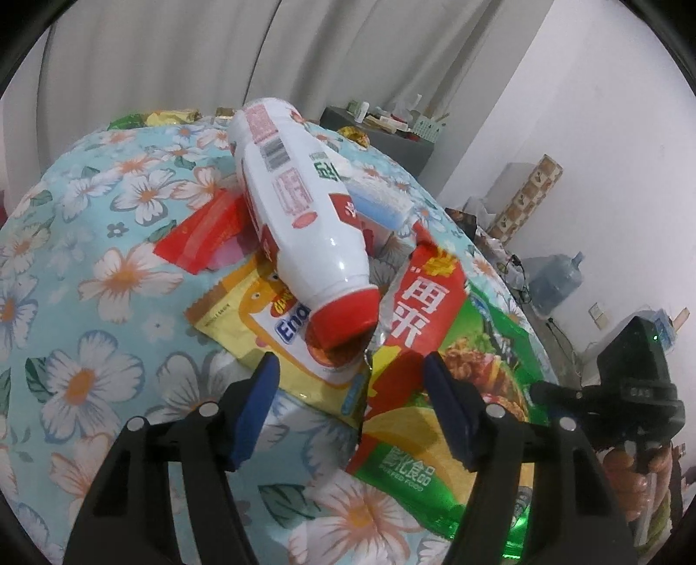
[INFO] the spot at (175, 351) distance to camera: 110 millimetres
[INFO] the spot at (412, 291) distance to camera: 137 millimetres
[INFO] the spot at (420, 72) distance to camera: 1109 millimetres
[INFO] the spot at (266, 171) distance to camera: 140 millimetres
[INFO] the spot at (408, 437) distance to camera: 97 millimetres
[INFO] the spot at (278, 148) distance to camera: 142 millimetres
